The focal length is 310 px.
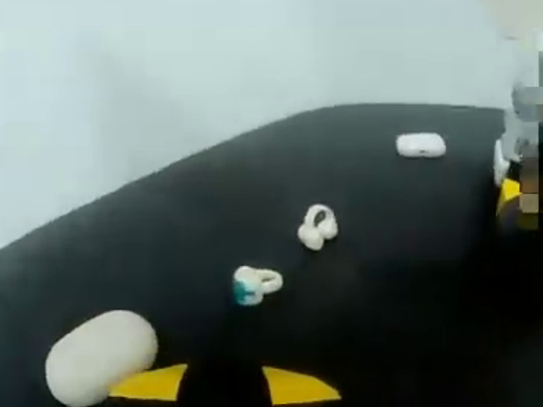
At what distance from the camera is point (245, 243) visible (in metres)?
0.233

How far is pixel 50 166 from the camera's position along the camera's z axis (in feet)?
1.444

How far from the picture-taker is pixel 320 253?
20.0 centimetres

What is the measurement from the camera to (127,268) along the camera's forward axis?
0.233 m

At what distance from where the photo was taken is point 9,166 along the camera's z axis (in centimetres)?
38.7

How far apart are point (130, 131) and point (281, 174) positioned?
1.089 ft

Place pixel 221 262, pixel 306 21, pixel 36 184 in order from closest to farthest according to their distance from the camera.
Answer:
pixel 221 262 → pixel 36 184 → pixel 306 21

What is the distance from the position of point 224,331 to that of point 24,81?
531 mm

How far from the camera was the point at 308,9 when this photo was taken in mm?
743

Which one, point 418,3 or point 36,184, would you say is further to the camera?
point 418,3

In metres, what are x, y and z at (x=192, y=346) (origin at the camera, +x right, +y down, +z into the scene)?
(-0.039, 0.073, 0.143)

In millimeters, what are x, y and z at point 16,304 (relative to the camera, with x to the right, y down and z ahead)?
(-229, 91, 202)

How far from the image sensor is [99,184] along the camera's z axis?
1.662 ft

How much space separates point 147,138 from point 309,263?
472 millimetres

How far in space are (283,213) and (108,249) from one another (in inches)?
6.93

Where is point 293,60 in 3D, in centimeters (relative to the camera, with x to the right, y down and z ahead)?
(6.6, -36.8, 74.8)

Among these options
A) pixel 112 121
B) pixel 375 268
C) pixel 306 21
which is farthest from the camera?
pixel 306 21

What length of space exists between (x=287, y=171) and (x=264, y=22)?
503 millimetres

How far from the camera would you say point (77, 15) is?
1.334 ft

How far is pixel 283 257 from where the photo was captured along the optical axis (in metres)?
0.205

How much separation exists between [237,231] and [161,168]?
0.389 metres

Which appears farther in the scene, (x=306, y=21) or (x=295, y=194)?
(x=306, y=21)
